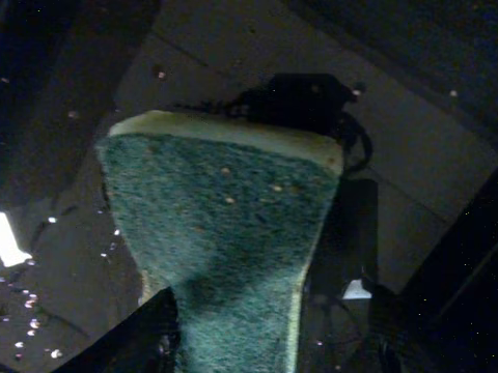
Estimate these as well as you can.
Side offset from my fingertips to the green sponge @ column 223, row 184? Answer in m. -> 0.011 to the left
